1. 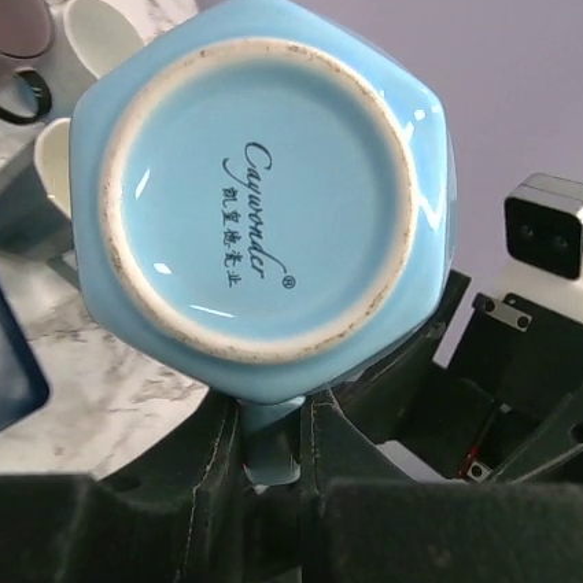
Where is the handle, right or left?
Left.
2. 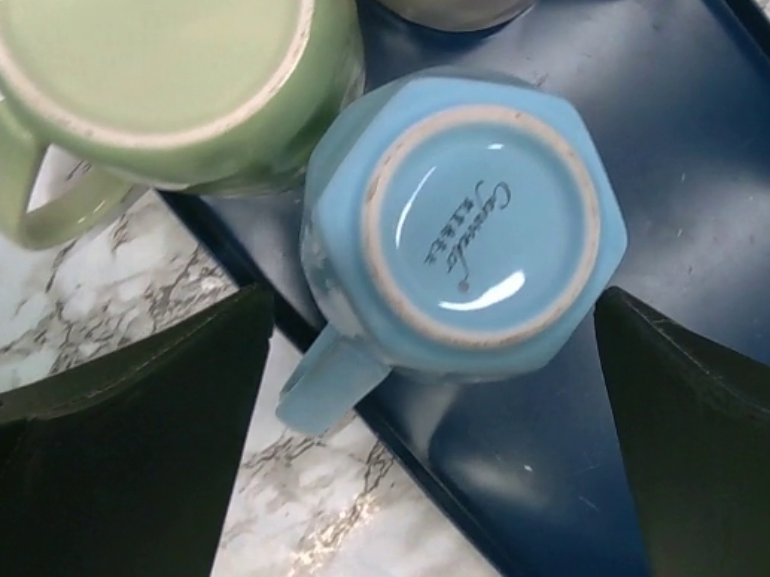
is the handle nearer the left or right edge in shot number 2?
Left.
